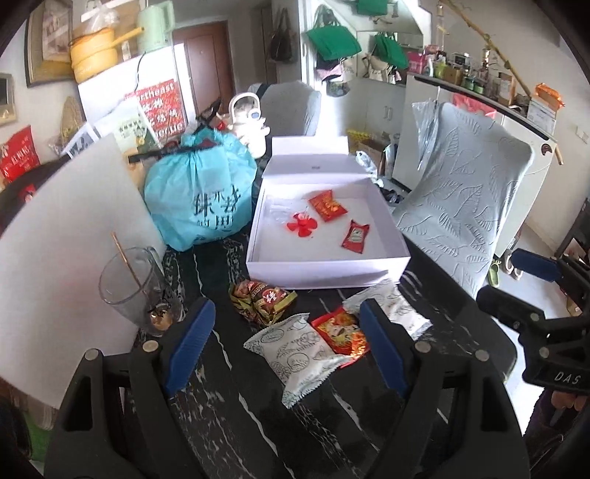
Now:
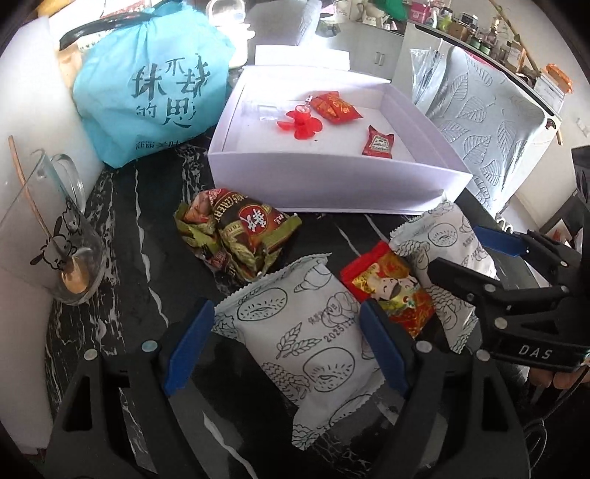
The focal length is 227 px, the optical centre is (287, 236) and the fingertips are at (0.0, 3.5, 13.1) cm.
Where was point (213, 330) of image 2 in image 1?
[248, 347]
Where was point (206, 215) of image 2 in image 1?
[246, 294]
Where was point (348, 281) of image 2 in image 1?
[315, 326]
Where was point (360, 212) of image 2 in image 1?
[334, 288]
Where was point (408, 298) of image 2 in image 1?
[348, 335]
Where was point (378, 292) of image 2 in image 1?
[331, 332]
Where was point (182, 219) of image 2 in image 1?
[233, 294]
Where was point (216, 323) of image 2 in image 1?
[251, 345]
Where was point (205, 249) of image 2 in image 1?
[246, 311]
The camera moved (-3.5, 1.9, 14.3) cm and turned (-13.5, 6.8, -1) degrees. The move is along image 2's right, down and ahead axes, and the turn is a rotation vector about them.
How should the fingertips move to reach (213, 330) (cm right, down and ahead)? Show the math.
Same point in image 1: (248, 347)
Lens distortion: too large to triangulate
Depth ≈ 11.8 cm
Right of the camera ≈ -4.3 cm
Down from the camera ≈ 5.4 cm
From the fingertips = (right, down, depth) - fingertips = (-4.3, 5.4, 11.8) - (0.0, 3.5, 13.1) = (-4.3, 1.9, -1.3) cm
Is that point where the fingertips would close? maybe
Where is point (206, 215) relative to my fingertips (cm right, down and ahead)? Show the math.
Same point in image 1: (246, 294)
Lens distortion: too large to triangulate
Depth ≈ 12.8 cm
Right of the camera ≈ -4.8 cm
Down from the camera ≈ -1.2 cm
From the fingertips = (right, down, depth) - fingertips = (-4.8, -1.2, 12.8) - (0.0, 3.5, 13.1) = (-4.8, -4.7, -0.3) cm
Is that point where the fingertips would close? no
